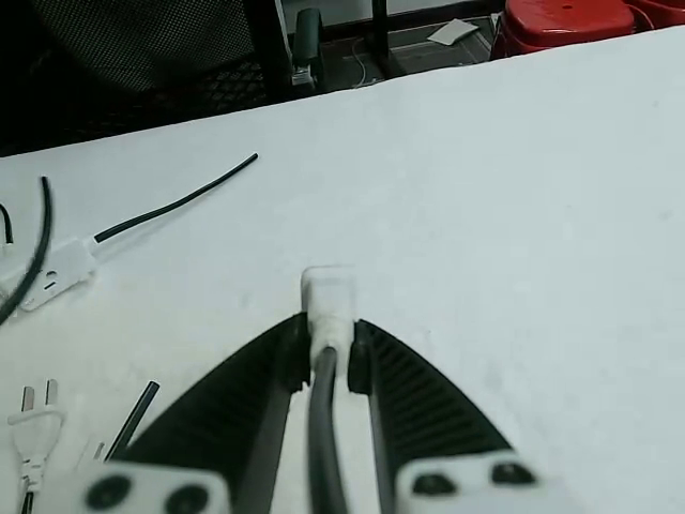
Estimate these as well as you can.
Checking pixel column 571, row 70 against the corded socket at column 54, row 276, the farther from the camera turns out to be pixel column 571, row 70.
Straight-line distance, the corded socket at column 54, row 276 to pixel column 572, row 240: 12.1 in.
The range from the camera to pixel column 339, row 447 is 8.5 in.
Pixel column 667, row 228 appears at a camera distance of 10.6 in.
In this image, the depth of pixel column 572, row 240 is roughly 10.7 in.
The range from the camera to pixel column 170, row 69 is 25.5 in.
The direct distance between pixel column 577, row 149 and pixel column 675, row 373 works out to 6.2 in.
